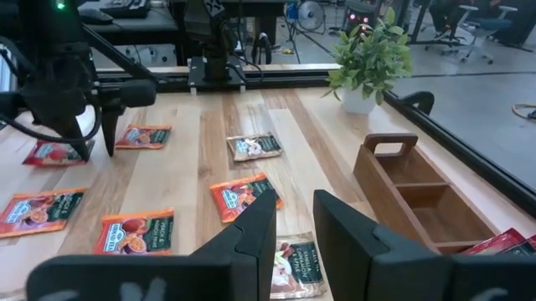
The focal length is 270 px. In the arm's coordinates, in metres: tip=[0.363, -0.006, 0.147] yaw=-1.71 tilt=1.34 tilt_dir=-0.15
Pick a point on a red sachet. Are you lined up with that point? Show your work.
Red sachet: pixel (511, 238)
Going straight down, the gripper lands: below the image
Offset right in the image: about 0.195 m
Offset up in the image: about 0.065 m
Image right, in the arm's axes = (cos(yaw), sin(yaw)) = (cos(-1.71), sin(-1.71)) = (-0.139, -0.990)
Image up, in the arm's axes = (-sin(yaw), cos(yaw)) = (0.990, -0.139)
Move = offset right * image right + offset up * image up = 0.195 * (-0.139, -0.990) + 0.065 * (0.990, -0.139) = (0.037, -0.202) m
New position = tip + move = (0.363, -0.006) + (0.037, -0.202) = (0.400, -0.208) m
Length of the move = sqrt(0.037^2 + (-0.202)^2) = 0.205 m
Lined up (within 0.02 m)? 0.205 >= 0.02, so no
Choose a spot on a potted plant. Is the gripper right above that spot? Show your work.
Potted plant: pixel (373, 58)
Going straight down, the gripper lands: below the image
Offset right in the image: about 0.167 m
Offset up in the image: about 0.390 m
Image right, in the arm's axes = (cos(yaw), sin(yaw)) = (cos(-1.71), sin(-1.71)) = (-0.139, -0.990)
Image up, in the arm's axes = (-sin(yaw), cos(yaw)) = (0.990, -0.139)
Move = offset right * image right + offset up * image up = 0.167 * (-0.139, -0.990) + 0.390 * (0.990, -0.139) = (0.363, -0.220) m
New position = tip + move = (0.363, -0.006) + (0.363, -0.220) = (0.726, -0.226) m
Length of the move = sqrt(0.363^2 + (-0.220)^2) = 0.424 m
Lined up (within 0.02 m)? 0.424 >= 0.02, so no
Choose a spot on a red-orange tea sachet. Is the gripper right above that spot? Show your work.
Red-orange tea sachet: pixel (38, 212)
Going straight down, the gripper lands: below the image
Offset right in the image: about -0.259 m
Offset up in the image: about 0.130 m
Image right, in the arm's axes = (cos(yaw), sin(yaw)) = (cos(-1.71), sin(-1.71)) = (-0.139, -0.990)
Image up, in the arm's axes = (-sin(yaw), cos(yaw)) = (0.990, -0.139)
Move = offset right * image right + offset up * image up = -0.259 * (-0.139, -0.990) + 0.130 * (0.990, -0.139) = (0.165, 0.238) m
New position = tip + move = (0.363, -0.006) + (0.165, 0.238) = (0.528, 0.232) m
Length of the move = sqrt(0.165^2 + 0.238^2) = 0.290 m
Lined up (within 0.02 m)? 0.290 >= 0.02, so no
